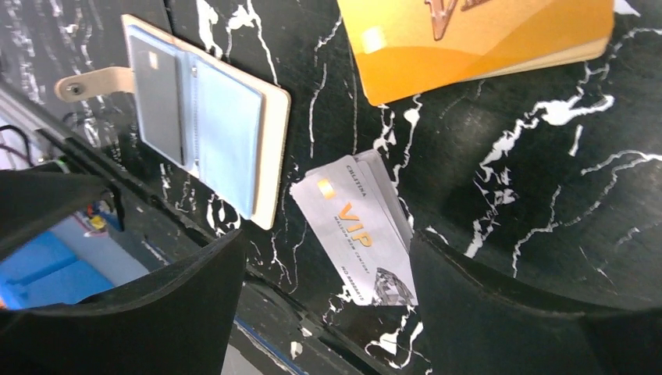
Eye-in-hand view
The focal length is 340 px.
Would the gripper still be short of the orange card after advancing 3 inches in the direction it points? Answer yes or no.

no

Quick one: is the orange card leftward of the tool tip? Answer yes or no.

no

